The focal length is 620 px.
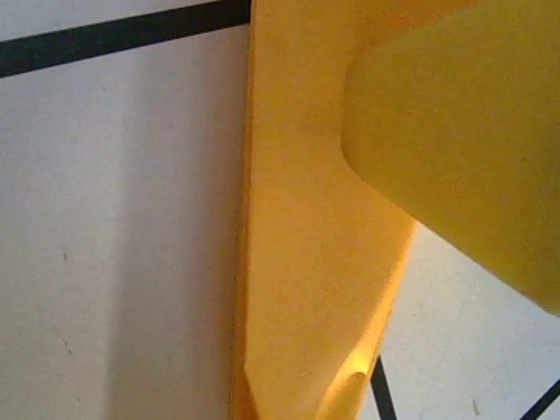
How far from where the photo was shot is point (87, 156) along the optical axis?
7.8 centimetres

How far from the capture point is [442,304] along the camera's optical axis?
0.401 feet

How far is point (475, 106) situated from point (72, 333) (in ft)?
0.177

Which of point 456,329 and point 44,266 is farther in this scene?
point 456,329

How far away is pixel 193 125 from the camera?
3.47 inches

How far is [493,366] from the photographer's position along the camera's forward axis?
0.133m

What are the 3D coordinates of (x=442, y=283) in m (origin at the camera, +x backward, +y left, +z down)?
(-0.122, -0.032, 0.015)

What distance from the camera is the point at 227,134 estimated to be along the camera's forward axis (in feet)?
0.301

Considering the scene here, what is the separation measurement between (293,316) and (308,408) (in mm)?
15

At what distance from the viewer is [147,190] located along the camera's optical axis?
8.3 cm

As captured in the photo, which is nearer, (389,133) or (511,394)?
(389,133)

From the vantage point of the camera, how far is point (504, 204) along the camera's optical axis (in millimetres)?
61

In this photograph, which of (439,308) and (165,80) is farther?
(439,308)

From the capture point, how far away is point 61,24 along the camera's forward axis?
7.7 centimetres

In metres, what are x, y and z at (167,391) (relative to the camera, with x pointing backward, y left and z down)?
(-0.083, 0.016, 0.025)

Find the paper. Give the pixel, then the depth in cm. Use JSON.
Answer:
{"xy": [310, 195], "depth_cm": 9.5}

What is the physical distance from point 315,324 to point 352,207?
0.019 m

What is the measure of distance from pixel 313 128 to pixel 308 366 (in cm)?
3.7
